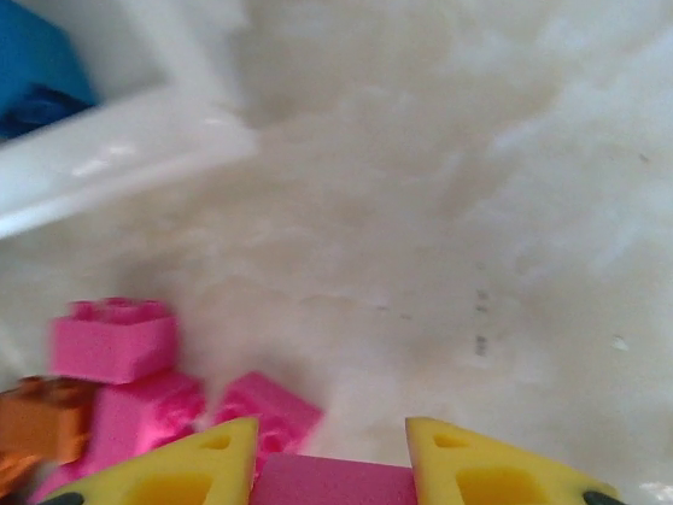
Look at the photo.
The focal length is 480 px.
Q1. Depth reading at the pink lego @ 333,500, in centimeters?
A1. 7.7 centimeters.

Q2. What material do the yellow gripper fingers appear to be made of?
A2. They appear to be made of plastic.

Q3. Pixel 399,9: less than 7 centimeters from camera?
A3. No.

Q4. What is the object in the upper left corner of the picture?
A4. It appears to be a white container with something blue inside it.

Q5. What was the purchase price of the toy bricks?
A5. The photo cannot show that.

